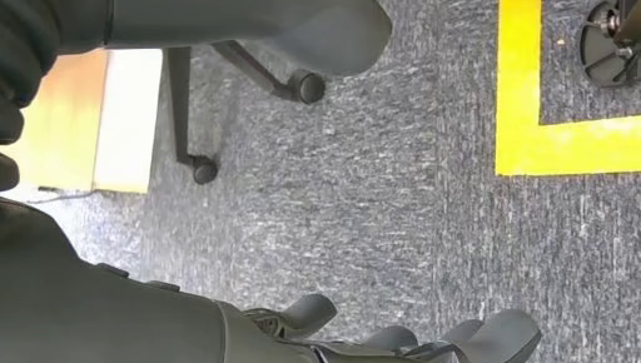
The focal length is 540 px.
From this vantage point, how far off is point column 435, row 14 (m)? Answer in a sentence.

From the viewpoint of this photo, point column 435, row 14 is 0.842 m away.

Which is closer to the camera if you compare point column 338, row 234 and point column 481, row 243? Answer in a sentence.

Of point column 481, row 243 and point column 338, row 234, the one nearer the lens is point column 481, row 243.

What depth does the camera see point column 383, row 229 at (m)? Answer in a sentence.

Along the camera's viewing axis, point column 383, row 229 is 0.883 m out.

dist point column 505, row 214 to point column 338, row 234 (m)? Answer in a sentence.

Measured in 3D, the distance from point column 505, row 214 to point column 338, row 234 is 0.344 m.

